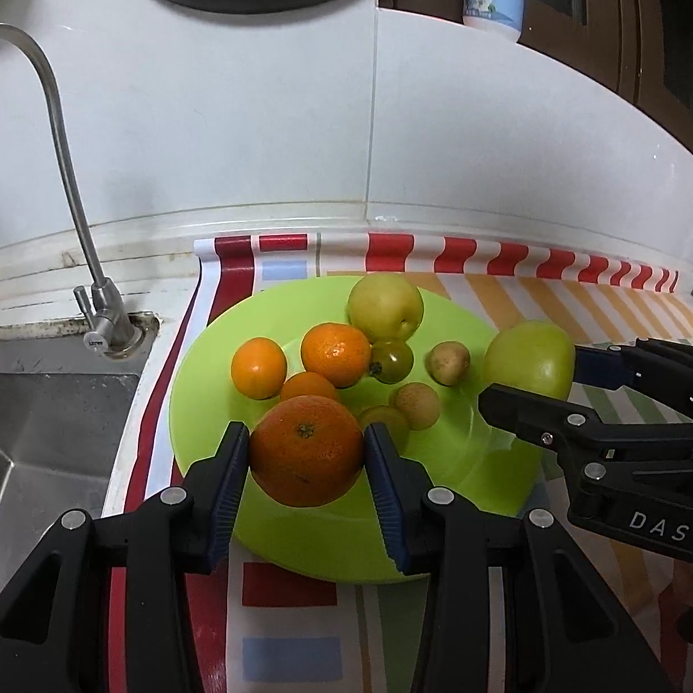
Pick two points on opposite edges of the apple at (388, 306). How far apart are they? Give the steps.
Actual span ≈ 5.1 cm
Opposite edges: (347, 310), (423, 304)
Span in pixels = √((423 − 347)² + (310 − 304)²) = 76 px
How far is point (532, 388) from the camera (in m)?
0.119
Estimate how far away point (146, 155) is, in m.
0.251
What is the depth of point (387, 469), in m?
0.088
